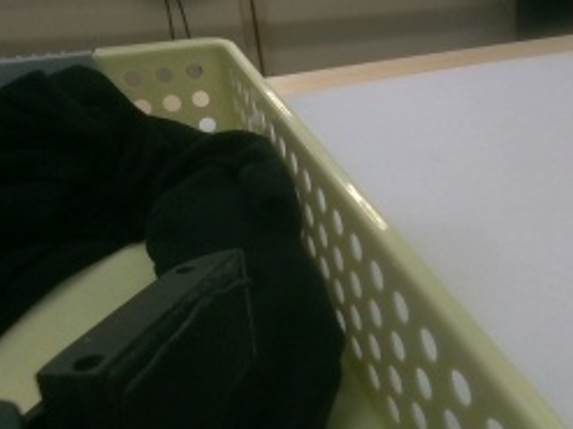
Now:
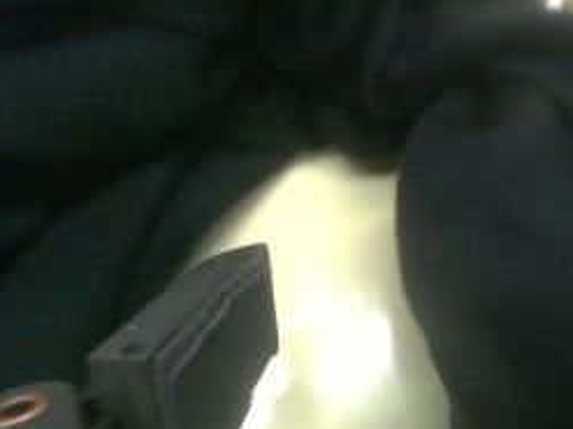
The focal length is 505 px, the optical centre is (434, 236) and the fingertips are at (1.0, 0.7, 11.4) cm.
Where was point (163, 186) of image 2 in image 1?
[29, 259]
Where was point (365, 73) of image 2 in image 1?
[156, 190]
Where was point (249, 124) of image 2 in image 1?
[92, 226]
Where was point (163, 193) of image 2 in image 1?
[24, 264]
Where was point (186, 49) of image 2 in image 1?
[59, 188]
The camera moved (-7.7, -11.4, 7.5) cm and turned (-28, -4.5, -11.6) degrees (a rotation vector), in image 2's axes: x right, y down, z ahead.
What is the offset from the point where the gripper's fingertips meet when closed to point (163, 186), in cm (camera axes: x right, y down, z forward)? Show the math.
Same point in image 1: (29, 259)
Lens distortion: small
Corrected for the turn = (29, 259) rotated by (28, 4.5, 11.6) degrees = (68, -86)
Parallax in y = -86 − 186 = -272 px
Pixels from centre = -86 − 236 = -322 px
Depth = (focal length × move down − pixels from centre × move ahead) ÷ parallax = (505 × (-11.4) − (-322) × 7.5) ÷ (-272) = (-5757 − (-2415)) ÷ (-272) = -3342 ÷ (-272) = 12.3 cm
Right of the camera = (x − centre x) × depth ÷ focal length = (163 − 434) × 12.3 ÷ 505 = -6.6 cm
Down from the camera = (y − centre y) × depth ÷ focal length = (186 − 236) × 12.3 ÷ 505 = -1.2 cm
Offset = (right, down, depth) − fingertips = (-6.6, -1.2, 12.3) − (1.0, 0.7, 11.4) = (-7.6, -1.9, 0.9) cm
Between the fingers? no
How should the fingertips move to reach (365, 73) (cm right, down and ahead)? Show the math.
Same point in image 1: (156, 190)
Lens distortion: small
Corrected for the turn = (156, 190) rotated by (28, 4.5, 11.6) degrees = (198, -151)
Parallax in y = -151 − 73 = -224 px
Pixels from centre = -151 − 236 = -387 px
Depth = (focal length × move down − pixels from centre × move ahead) ÷ parallax = (505 × (-11.4) − (-387) × 7.5) ÷ (-224) = (-5757 − (-2902.5)) ÷ (-224) = -2854.5 ÷ (-224) = 12.7 cm
Right of the camera = (x − centre x) × depth ÷ focal length = (365 − 434) × 12.7 ÷ 505 = -1.7 cm
Down from the camera = (y − centre y) × depth ÷ focal length = (73 − 236) × 12.7 ÷ 505 = -4.1 cm
Offset = (right, down, depth) − fingertips = (-1.7, -4.1, 12.7) − (1.0, 0.7, 11.4) = (-2.7, -4.8, 1.3) cm
Between the fingers? no
